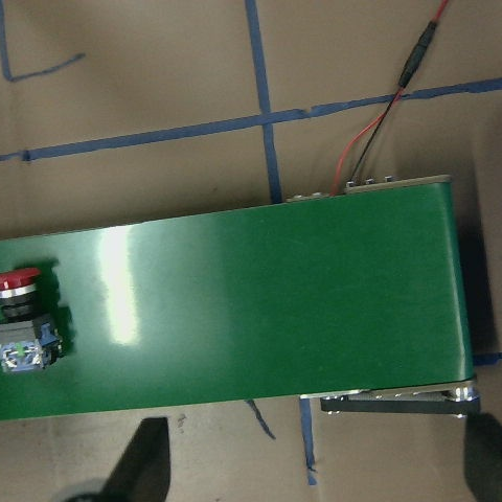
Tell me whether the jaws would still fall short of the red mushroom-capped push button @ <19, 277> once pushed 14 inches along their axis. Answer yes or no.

no

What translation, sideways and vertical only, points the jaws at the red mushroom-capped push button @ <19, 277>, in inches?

8.6 inches to the left and 0.5 inches up

